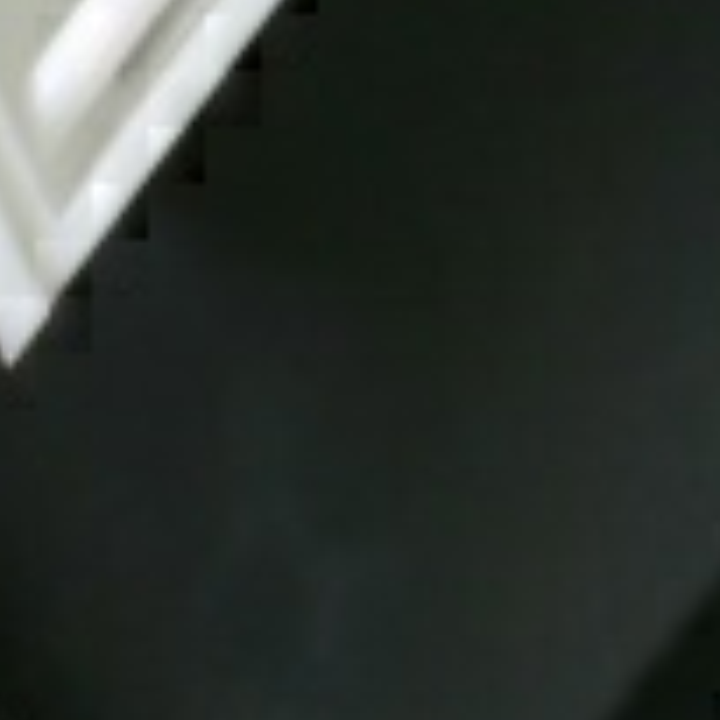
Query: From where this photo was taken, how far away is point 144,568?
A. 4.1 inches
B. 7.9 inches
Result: B
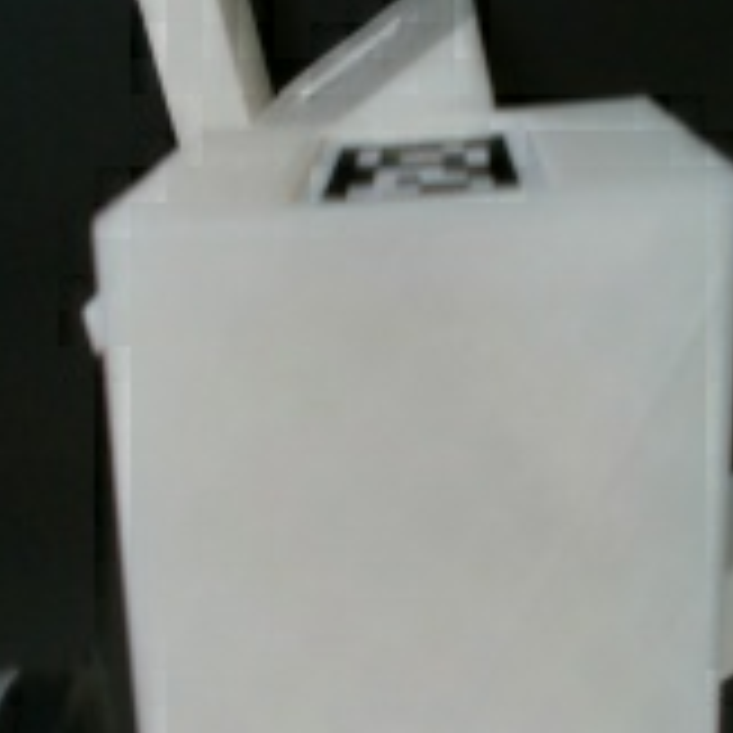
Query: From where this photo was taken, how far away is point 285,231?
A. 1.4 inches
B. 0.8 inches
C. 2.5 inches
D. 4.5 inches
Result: C
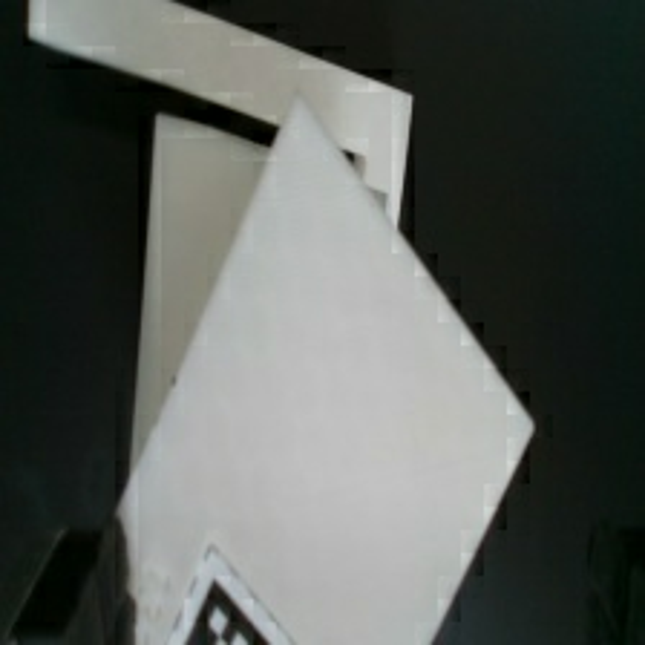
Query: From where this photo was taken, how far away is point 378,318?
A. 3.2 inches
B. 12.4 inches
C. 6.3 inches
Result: A
